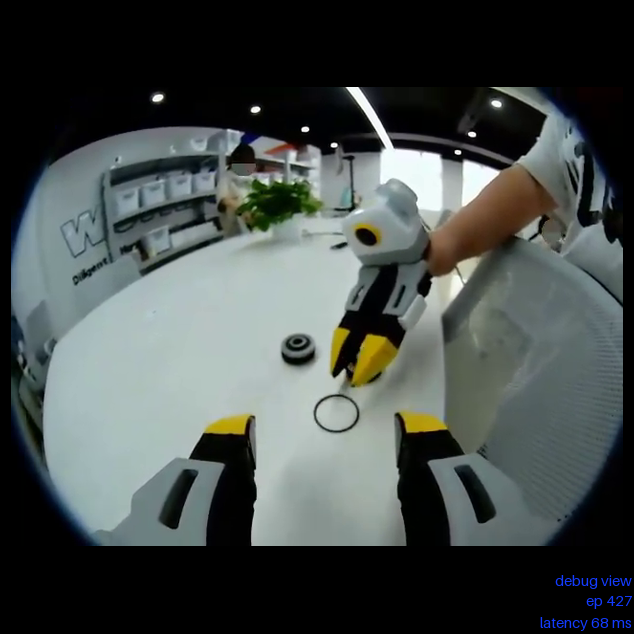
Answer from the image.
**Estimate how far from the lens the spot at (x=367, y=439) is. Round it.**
Around 16 centimeters

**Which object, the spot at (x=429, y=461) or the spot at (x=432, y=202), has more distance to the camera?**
The spot at (x=432, y=202)

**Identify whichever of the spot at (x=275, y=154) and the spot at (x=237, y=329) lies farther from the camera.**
The spot at (x=275, y=154)

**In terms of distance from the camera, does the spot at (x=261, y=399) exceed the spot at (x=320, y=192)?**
Nope

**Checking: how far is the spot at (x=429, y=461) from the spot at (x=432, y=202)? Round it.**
Around 528 centimeters

